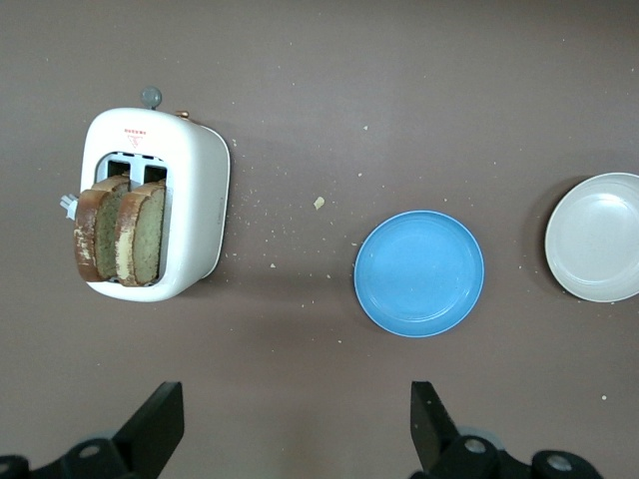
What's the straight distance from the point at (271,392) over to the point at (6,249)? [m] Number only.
0.480

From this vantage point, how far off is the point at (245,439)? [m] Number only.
0.660

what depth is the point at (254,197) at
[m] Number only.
0.595

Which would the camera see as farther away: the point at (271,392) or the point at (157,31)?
point at (271,392)

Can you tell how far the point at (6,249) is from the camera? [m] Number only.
0.608

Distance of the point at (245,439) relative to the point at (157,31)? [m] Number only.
0.663

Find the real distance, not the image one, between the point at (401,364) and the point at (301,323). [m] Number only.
0.180

